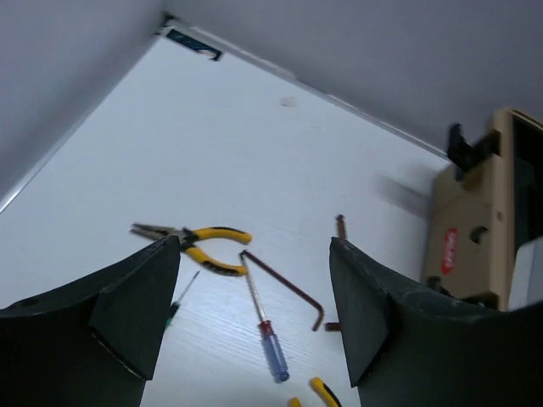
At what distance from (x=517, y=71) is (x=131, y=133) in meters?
0.628

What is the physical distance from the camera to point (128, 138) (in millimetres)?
508

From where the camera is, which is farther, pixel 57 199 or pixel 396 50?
pixel 396 50

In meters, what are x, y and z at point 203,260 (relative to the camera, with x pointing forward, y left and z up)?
(0.443, 0.082, -0.072)

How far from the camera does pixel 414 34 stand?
1.788 ft

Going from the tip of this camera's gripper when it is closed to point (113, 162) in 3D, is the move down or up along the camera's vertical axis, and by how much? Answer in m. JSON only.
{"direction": "up", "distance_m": 0.081}

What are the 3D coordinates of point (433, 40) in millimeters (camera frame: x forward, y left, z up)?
(542, -278, 274)

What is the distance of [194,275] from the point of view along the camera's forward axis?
17.34 inches

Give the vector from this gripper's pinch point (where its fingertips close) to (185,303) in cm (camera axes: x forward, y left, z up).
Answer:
(27.4, 9.6, -10.6)

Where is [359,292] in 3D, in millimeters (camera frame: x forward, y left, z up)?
(99, -28, -25)

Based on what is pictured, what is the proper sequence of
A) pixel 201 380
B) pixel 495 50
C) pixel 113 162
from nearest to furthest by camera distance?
pixel 201 380 < pixel 113 162 < pixel 495 50

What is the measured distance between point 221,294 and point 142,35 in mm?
503

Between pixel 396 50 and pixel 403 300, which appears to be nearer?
pixel 403 300

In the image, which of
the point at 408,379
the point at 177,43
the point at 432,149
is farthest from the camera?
the point at 432,149

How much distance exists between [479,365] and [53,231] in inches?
18.85

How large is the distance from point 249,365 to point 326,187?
11.90 inches

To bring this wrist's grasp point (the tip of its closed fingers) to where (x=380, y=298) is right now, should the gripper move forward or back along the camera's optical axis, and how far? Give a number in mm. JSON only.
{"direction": "back", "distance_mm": 69}

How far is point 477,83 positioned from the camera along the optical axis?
57.4cm

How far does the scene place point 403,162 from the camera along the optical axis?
641 millimetres

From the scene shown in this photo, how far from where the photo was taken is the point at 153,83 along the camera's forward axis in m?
0.567

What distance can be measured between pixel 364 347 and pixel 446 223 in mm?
507

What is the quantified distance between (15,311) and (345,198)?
1.750ft

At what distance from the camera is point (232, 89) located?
60.9cm

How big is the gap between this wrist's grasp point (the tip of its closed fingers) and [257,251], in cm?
33.5

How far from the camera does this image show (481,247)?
396mm

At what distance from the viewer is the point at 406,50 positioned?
0.570 metres

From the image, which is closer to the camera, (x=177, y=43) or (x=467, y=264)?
(x=467, y=264)
